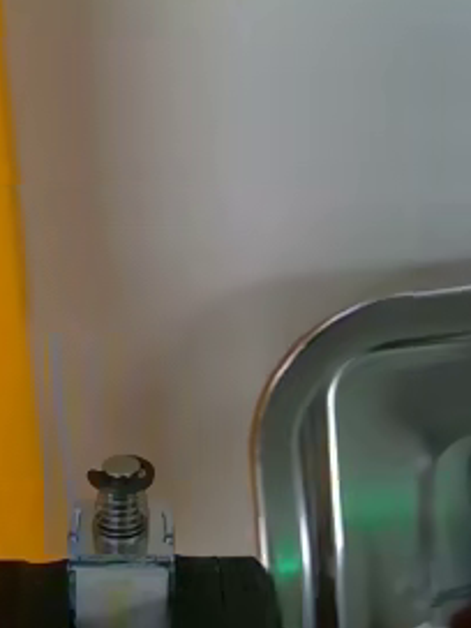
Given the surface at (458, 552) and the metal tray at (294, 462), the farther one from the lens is the surface at (458, 552).
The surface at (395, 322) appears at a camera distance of 0.226 metres.
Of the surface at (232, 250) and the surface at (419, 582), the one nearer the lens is the surface at (232, 250).
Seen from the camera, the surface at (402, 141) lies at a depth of 0.242 metres.
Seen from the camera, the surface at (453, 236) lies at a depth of 0.254 metres.
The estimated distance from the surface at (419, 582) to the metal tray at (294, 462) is 0.081 metres.
